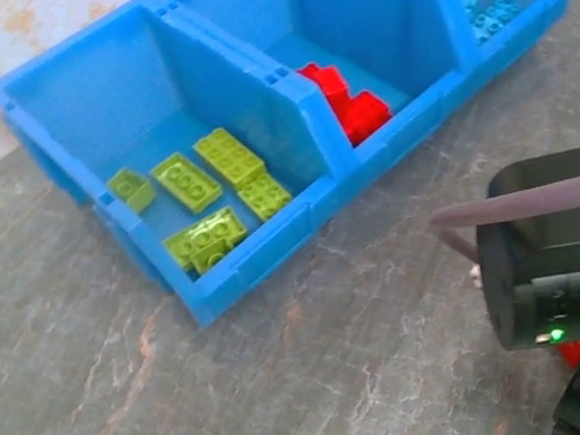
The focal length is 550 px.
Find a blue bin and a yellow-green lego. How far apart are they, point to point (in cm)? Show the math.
Blue bin: at (204, 52), depth ≈ 42.8 cm
Yellow-green lego: at (194, 188), depth ≈ 47.4 cm
Gap in the image plane ≈ 10.1 cm
Depth gap = 47.4 - 42.8 = 4.6 cm
Distance = sqrt(gap in the image plane^2 + depth gap^2) = sqrt(10.1^2 + 4.6^2) = 11.1 cm
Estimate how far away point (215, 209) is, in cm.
47.2
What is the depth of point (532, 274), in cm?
17.6
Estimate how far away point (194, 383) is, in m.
0.396
